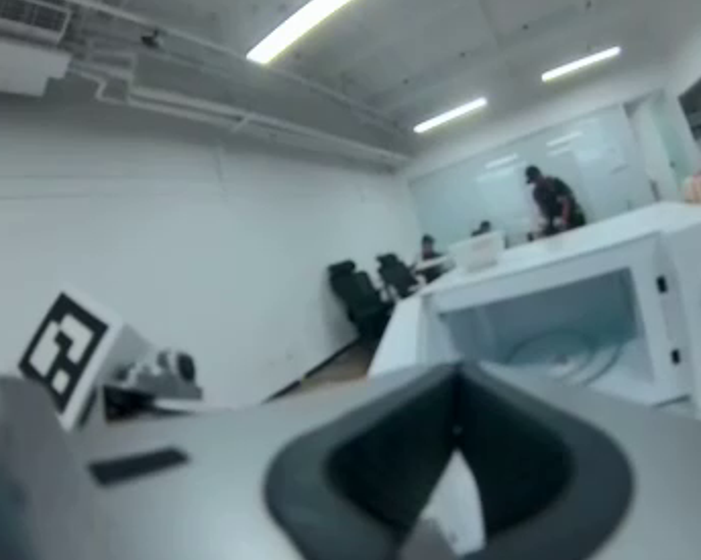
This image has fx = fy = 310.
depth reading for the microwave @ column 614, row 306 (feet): 1.4
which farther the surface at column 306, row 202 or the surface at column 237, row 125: surface at column 306, row 202
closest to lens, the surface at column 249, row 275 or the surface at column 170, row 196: surface at column 170, row 196
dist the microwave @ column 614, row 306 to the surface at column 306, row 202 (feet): 13.4
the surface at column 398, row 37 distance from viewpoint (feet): 10.3
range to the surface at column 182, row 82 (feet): 8.8
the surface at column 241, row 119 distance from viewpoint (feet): 10.2
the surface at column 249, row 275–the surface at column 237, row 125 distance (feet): 5.2
